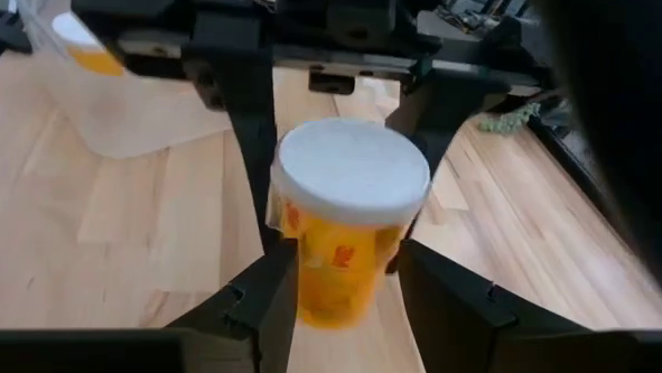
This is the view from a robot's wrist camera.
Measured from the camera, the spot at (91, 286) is 207 millimetres away.
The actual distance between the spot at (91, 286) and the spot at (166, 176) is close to 102 millimetres.
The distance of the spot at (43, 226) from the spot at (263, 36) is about 202 millimetres.
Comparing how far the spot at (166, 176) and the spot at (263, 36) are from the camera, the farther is the spot at (166, 176).
